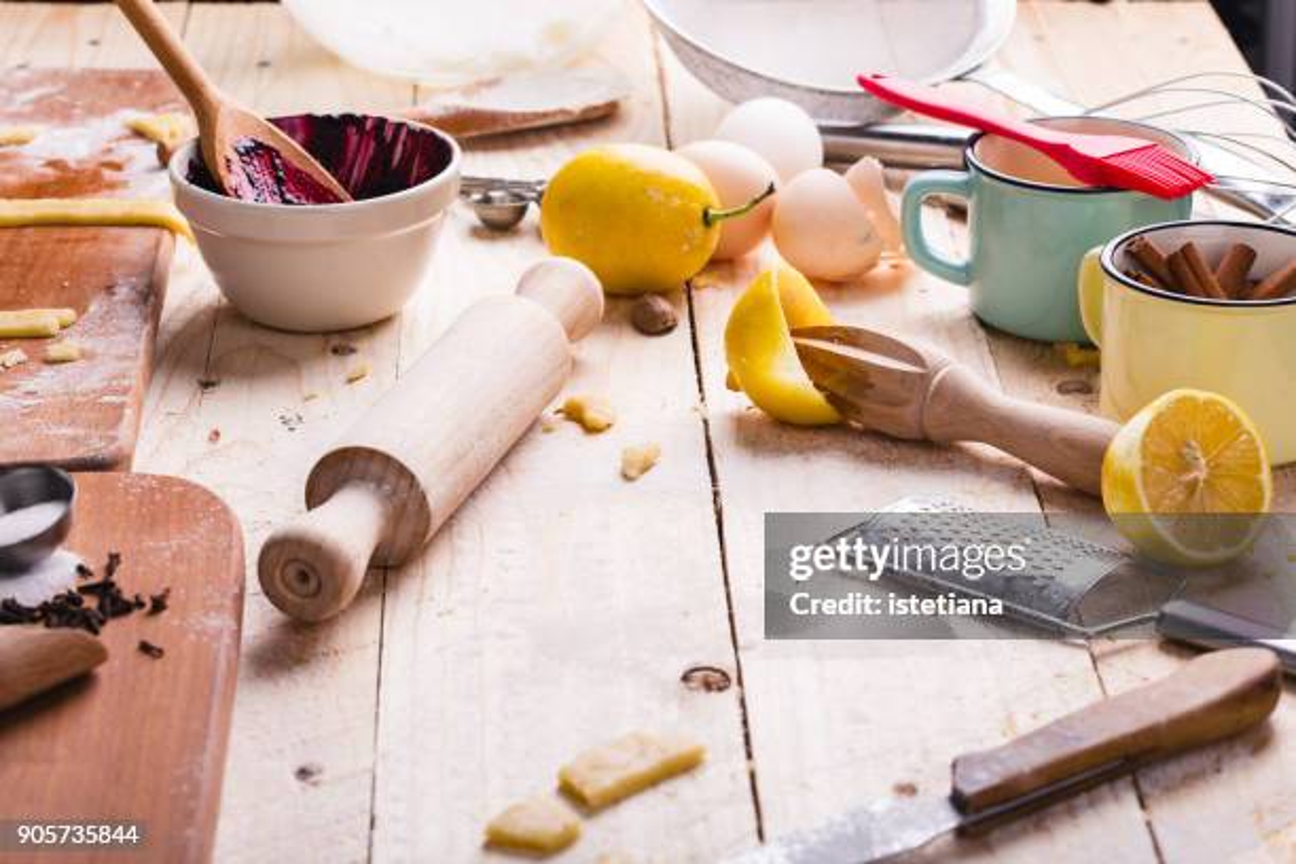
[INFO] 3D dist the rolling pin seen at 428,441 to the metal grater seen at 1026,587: 0.24m
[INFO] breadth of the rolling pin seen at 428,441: 0.05m
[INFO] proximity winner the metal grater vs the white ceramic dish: the metal grater
